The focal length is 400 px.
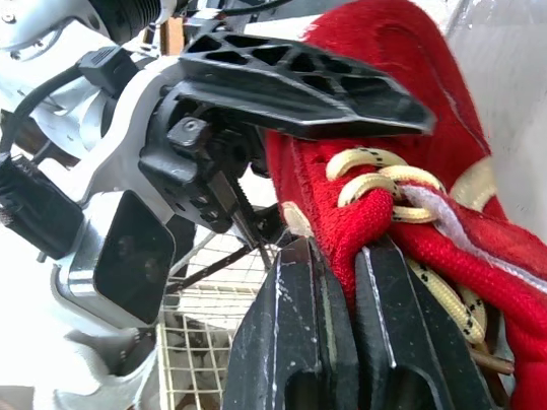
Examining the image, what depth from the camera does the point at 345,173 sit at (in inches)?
3.40

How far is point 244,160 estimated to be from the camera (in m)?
0.144

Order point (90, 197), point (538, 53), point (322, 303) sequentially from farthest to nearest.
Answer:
point (538, 53), point (90, 197), point (322, 303)

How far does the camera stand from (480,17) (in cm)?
22.1

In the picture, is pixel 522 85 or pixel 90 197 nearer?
pixel 90 197

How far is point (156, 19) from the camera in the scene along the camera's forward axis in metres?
0.224

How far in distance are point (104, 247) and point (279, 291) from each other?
0.239 ft

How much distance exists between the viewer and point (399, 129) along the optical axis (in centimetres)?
9.3

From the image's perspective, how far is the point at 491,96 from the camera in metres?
0.203

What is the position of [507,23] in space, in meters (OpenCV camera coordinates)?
(0.122, -0.094, 0.203)

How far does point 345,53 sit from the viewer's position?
114mm

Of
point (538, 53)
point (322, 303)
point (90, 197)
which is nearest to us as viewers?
point (322, 303)

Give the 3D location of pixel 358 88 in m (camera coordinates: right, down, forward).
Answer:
(0.021, -0.029, 0.098)

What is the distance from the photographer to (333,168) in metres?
0.087

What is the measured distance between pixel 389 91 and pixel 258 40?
0.040 meters

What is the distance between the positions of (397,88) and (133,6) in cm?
16.1

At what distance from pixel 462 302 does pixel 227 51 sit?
3.37 inches

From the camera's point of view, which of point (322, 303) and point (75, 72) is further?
point (75, 72)

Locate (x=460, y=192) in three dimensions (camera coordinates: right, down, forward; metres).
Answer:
(0.054, -0.004, 0.113)

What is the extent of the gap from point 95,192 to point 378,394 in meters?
0.108

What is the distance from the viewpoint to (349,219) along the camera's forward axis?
0.076 meters

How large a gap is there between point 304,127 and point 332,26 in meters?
0.044
